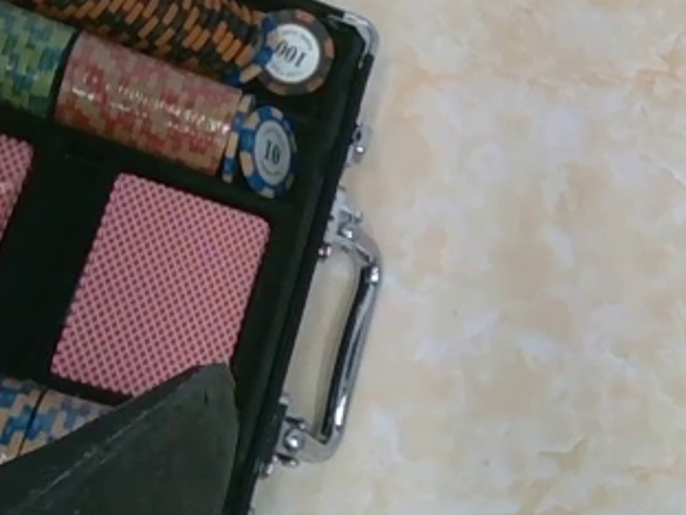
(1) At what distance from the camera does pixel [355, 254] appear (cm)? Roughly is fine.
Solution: 45 cm.
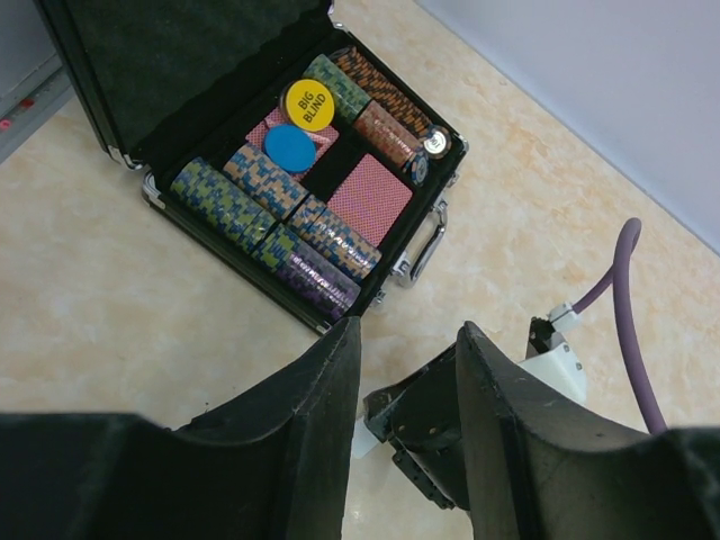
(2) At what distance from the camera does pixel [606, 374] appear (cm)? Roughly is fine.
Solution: 59 cm.
